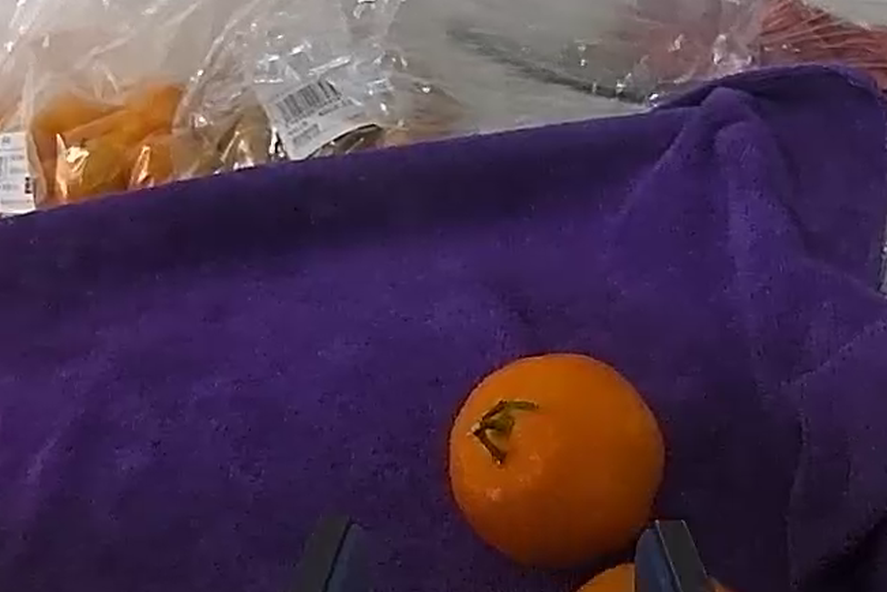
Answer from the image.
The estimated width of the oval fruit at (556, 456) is 4.1 cm.
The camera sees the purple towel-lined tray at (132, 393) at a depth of 22.9 cm.
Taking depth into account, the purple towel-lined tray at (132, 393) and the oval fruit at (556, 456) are 14.2 cm apart.
